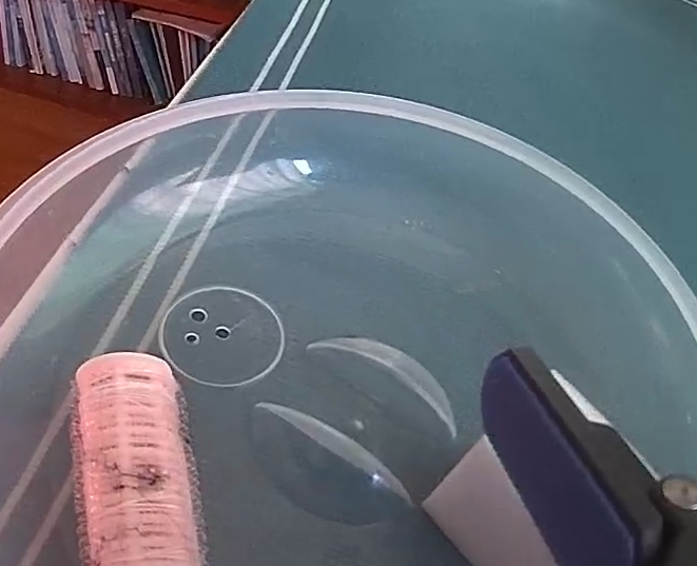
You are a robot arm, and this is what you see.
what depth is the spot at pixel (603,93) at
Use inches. 13.5 in.
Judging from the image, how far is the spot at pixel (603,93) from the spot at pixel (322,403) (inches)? 10.3 in.
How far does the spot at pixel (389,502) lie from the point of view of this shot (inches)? 6.6 in.
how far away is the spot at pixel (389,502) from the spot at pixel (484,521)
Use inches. 1.1 in.
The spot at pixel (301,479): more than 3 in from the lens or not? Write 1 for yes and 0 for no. 1
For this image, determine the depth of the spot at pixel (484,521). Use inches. 6.0 in.
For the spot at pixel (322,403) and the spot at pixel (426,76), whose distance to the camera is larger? The spot at pixel (426,76).
